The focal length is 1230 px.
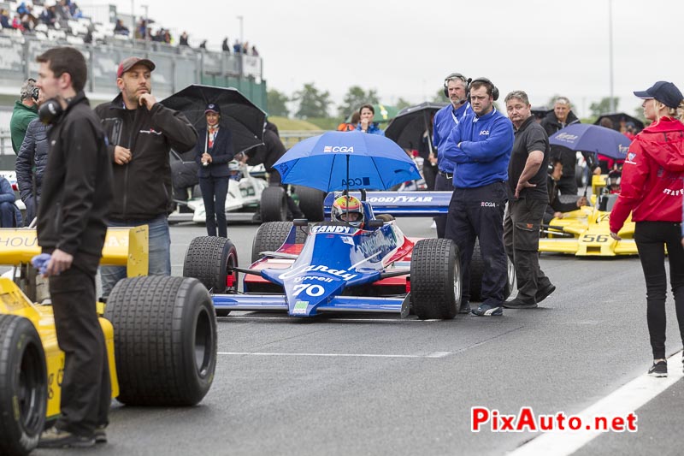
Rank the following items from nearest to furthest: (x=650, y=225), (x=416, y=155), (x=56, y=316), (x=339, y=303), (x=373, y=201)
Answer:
(x=56, y=316), (x=650, y=225), (x=339, y=303), (x=373, y=201), (x=416, y=155)

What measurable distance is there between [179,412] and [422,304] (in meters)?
4.08

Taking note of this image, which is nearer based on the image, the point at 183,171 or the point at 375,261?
the point at 375,261

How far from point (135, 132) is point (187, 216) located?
51.8 feet

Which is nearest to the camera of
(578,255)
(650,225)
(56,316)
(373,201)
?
(56,316)

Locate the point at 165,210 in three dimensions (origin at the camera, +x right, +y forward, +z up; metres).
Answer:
(-1.14, 7.92, 0.12)

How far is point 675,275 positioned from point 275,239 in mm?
5297

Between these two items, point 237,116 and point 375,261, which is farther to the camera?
point 237,116

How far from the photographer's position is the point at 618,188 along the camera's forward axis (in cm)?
1816

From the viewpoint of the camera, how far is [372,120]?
733 inches

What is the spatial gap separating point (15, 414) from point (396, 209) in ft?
24.5

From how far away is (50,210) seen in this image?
5.85 meters

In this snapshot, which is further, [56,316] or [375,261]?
[375,261]

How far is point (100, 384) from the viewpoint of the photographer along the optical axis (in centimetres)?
587

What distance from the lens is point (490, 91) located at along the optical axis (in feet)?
35.5

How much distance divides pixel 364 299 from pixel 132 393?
3.93 m

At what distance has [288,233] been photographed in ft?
40.2

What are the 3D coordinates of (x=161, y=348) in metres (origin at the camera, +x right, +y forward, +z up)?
(-0.95, 6.44, -0.63)

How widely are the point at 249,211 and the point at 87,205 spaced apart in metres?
17.9

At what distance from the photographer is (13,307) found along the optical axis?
20.9 ft

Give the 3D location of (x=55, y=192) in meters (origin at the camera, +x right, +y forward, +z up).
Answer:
(-1.36, 5.84, 0.17)

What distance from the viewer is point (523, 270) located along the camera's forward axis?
11.6 m

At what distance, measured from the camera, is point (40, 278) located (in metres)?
7.71
